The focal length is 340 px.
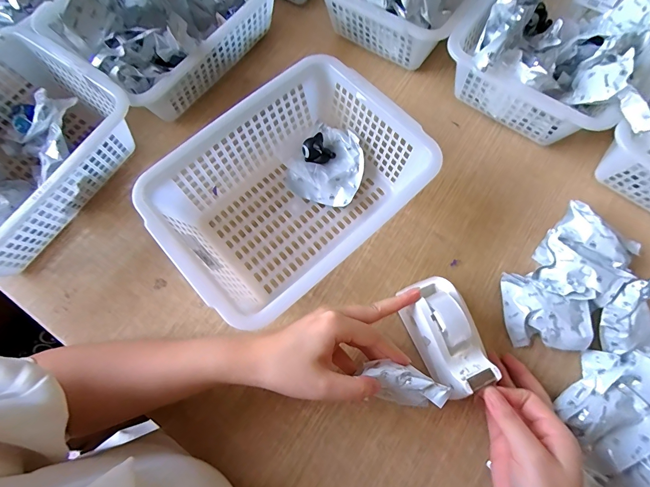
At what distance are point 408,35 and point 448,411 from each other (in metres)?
0.43

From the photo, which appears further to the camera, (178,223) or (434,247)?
(434,247)

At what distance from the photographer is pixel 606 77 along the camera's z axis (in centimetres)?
34.6

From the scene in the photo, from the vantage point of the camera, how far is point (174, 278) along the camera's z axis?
0.40 meters

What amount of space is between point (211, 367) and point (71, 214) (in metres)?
0.28

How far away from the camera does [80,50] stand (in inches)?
15.88

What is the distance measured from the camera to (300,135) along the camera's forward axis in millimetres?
435

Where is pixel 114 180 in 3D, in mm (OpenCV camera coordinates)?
(-268, -81, 434)

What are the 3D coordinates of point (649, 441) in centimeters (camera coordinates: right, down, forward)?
(29.5, 18.0, 31.0)

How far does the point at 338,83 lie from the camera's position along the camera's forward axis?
384 millimetres

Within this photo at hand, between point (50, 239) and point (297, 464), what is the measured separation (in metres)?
0.38

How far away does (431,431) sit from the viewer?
1.108 feet

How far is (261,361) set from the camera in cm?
27.5

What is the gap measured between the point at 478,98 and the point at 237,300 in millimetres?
378

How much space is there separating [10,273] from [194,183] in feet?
0.75

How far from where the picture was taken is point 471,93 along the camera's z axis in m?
0.43

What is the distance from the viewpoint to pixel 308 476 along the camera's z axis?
328 millimetres

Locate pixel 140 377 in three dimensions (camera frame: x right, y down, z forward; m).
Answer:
(-0.157, 0.115, 0.291)

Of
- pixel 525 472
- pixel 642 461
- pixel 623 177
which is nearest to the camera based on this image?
pixel 525 472

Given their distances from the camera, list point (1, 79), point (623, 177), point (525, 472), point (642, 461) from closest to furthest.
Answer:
point (525, 472) → point (642, 461) → point (623, 177) → point (1, 79)

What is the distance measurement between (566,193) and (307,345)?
14.63 inches

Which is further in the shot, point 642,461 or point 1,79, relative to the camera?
point 1,79

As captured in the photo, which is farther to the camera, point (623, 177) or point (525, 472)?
point (623, 177)
